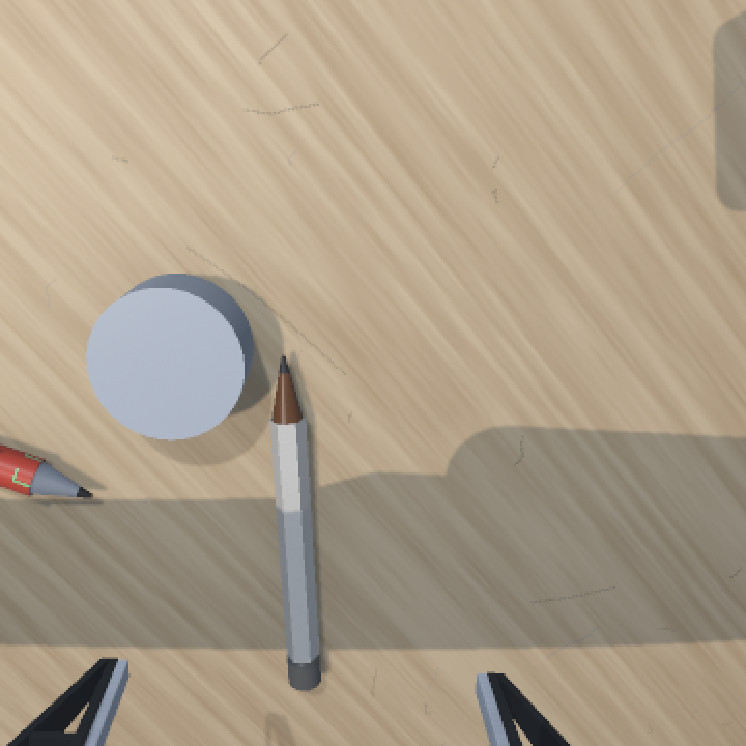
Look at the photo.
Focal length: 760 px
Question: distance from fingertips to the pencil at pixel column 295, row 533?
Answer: 7.4 centimeters

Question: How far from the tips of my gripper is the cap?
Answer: 8.5 centimeters

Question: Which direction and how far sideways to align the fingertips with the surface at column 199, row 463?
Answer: left: 3.2 centimeters

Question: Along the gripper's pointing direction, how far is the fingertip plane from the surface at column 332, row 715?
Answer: 8.5 centimeters

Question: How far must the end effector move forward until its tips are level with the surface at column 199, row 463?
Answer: 8.4 centimeters

